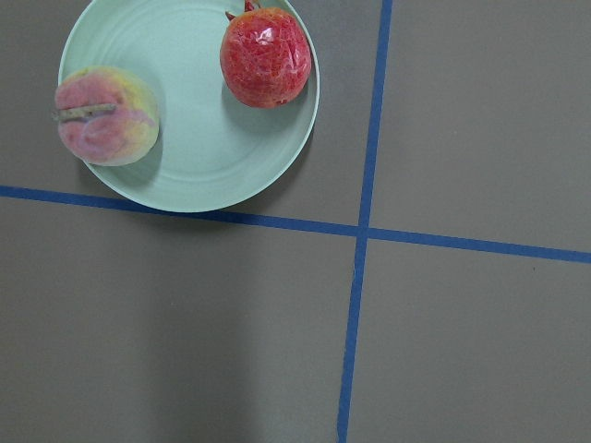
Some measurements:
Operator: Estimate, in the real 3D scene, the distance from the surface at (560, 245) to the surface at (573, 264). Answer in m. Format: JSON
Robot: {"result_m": 0.022}
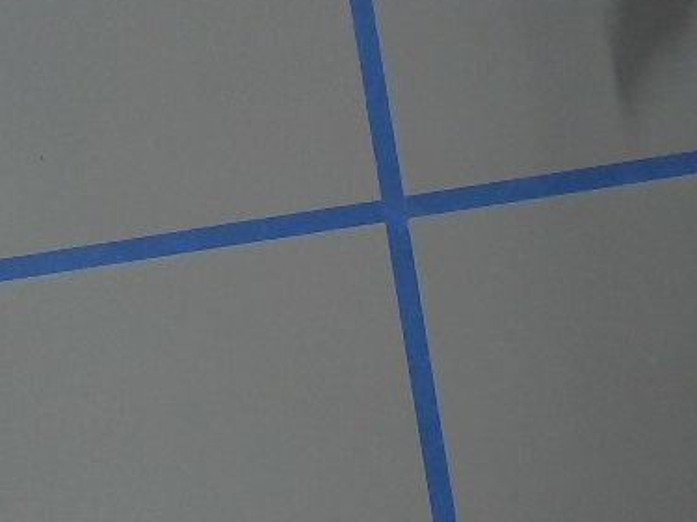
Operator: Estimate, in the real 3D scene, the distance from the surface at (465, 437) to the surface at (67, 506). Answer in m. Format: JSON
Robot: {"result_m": 0.179}
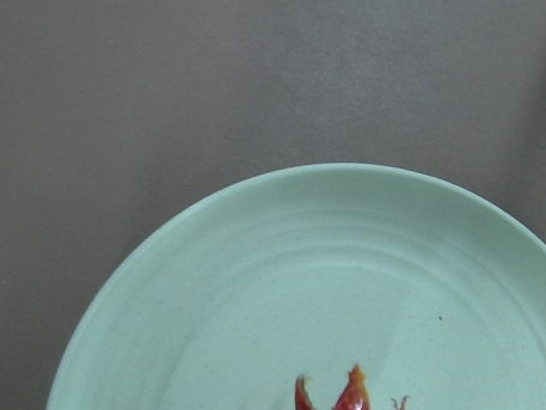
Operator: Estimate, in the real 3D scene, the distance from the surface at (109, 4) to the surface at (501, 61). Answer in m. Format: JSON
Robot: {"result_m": 0.182}
